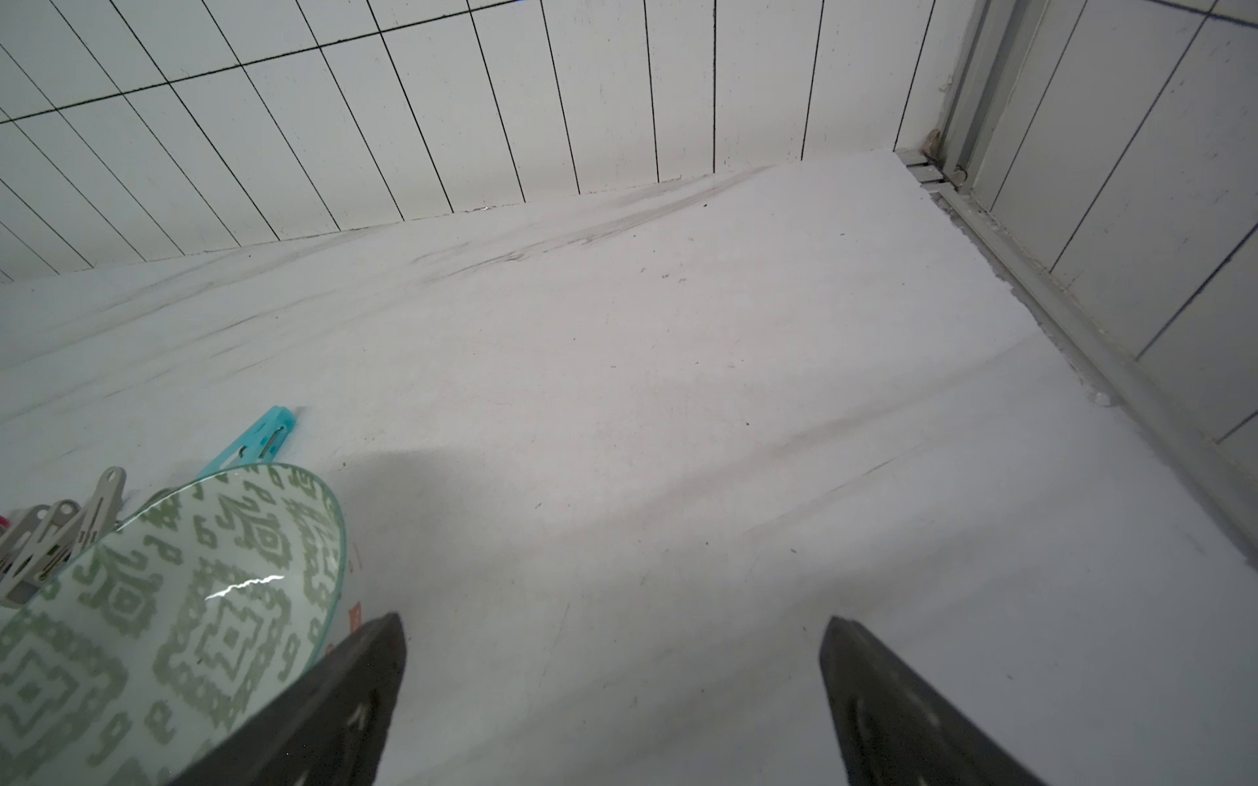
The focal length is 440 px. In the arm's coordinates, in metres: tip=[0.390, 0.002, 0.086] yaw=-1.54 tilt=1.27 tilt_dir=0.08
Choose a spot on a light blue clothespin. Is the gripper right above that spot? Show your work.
Light blue clothespin: at (255, 449)
Where the gripper would land: (648, 724)
Offset right in the image ≈ -0.211 m
Offset up in the image ≈ 0.120 m
Image right, in the arm's axes = (cos(yaw), sin(yaw)) = (cos(-1.54), sin(-1.54)) = (0.031, -1.000)
Image up, in the arm's axes = (-sin(yaw), cos(yaw)) = (1.000, 0.031)
Move = offset right * image right + offset up * image up = -0.211 * (0.031, -1.000) + 0.120 * (1.000, 0.031) = (0.113, 0.215) m
New position = tip + move = (0.390, 0.002) + (0.113, 0.215) = (0.503, 0.217) m
Length of the move = sqrt(0.113^2 + 0.215^2) = 0.243 m
Lined up (within 0.02 m)? 0.243 >= 0.02, so no
